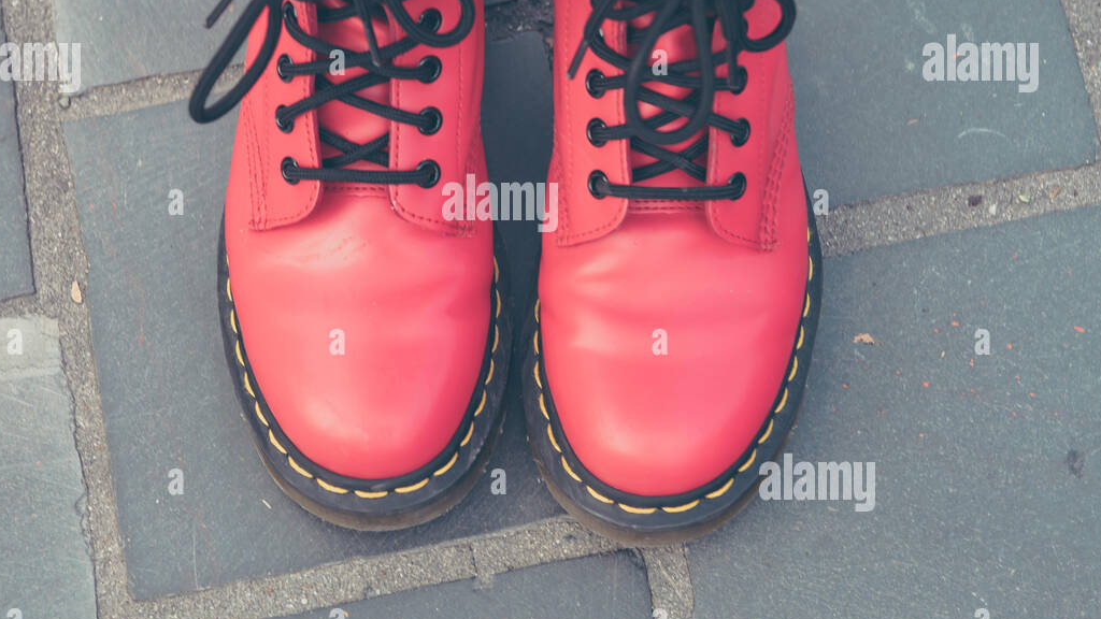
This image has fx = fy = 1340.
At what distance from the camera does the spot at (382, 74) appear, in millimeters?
453
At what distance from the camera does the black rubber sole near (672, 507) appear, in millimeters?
479
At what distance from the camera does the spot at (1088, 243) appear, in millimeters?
530
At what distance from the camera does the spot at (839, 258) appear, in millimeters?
531
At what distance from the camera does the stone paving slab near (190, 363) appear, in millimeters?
532
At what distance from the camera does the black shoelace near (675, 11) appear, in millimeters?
433
